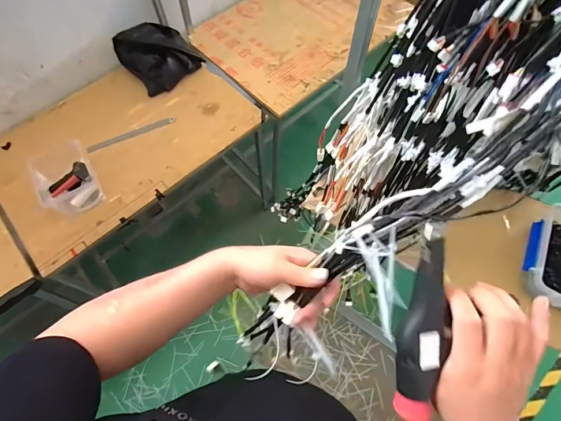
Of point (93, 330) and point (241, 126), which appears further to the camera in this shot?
point (241, 126)

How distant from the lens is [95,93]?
3.858ft

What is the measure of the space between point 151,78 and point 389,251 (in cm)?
113.3

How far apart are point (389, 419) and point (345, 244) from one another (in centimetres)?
132.1

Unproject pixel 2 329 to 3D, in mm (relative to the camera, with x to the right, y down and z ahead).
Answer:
(-795, 338, 876)

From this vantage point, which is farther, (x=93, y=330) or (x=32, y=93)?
(x=32, y=93)

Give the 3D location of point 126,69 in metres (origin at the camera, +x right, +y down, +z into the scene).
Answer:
(-0.587, -0.534, 1.196)

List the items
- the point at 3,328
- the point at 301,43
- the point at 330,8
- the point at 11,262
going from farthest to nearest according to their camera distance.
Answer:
1. the point at 330,8
2. the point at 301,43
3. the point at 11,262
4. the point at 3,328

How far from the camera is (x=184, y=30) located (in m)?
1.308

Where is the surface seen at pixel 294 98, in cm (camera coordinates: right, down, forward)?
(5.0, -41.6, 121.4)

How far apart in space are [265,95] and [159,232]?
0.912 meters

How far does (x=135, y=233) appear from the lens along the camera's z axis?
157.5 centimetres

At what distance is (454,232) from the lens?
3.234ft

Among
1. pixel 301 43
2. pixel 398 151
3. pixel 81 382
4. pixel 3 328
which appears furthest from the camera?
pixel 301 43

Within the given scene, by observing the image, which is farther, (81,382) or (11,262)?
(11,262)

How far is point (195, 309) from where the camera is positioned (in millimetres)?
415

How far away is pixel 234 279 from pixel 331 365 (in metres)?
1.175

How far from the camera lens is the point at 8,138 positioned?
1.062 metres

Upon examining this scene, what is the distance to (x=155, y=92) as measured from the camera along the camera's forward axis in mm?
1184

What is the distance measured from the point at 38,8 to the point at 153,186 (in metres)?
0.678

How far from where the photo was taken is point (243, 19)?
141.4 cm

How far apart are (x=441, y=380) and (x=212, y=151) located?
91.0 centimetres

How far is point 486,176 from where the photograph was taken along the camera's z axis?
32.2 cm
